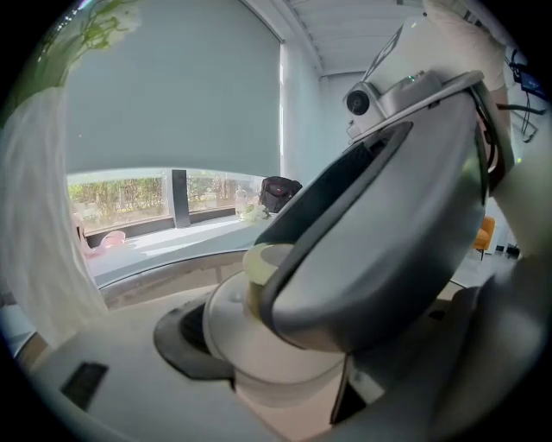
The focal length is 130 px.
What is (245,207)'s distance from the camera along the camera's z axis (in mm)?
805

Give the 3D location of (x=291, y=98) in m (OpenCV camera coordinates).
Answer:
(0.144, -1.260, 1.063)

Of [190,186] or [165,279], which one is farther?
[190,186]

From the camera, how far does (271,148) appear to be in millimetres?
1084

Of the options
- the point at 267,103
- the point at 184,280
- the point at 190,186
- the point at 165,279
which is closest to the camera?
the point at 165,279

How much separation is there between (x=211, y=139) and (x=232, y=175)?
1.302ft

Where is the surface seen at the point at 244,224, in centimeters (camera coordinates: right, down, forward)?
(-18.2, 2.9, 71.0)

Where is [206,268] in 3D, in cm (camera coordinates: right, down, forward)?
(-13.5, 9.5, 22.3)

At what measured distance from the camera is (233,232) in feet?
1.953

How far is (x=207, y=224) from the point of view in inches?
26.40

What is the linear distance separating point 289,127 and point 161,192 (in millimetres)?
1232

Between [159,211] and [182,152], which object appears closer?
[182,152]

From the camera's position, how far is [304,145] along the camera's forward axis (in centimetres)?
120.7

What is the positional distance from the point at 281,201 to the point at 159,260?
81.3cm

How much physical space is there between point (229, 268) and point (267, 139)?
43.93 inches

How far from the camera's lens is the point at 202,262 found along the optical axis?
21.9 centimetres

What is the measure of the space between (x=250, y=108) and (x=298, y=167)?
0.681m

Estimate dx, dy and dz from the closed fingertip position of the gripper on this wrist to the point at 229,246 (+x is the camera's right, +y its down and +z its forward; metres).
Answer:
(-0.229, 0.072, 0.472)

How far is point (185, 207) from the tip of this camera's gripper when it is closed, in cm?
69.0

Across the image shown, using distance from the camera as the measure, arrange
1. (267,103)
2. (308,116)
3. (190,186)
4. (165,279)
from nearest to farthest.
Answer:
(165,279)
(190,186)
(267,103)
(308,116)

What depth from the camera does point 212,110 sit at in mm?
570

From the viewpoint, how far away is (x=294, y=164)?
1.227m

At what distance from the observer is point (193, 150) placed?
547 mm

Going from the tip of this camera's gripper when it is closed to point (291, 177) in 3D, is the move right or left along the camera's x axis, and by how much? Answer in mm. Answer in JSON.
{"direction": "right", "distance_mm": 131}

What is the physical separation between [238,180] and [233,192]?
0.114 metres

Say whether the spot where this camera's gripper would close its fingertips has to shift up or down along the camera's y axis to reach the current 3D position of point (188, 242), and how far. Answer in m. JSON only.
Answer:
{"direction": "down", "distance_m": 0.032}
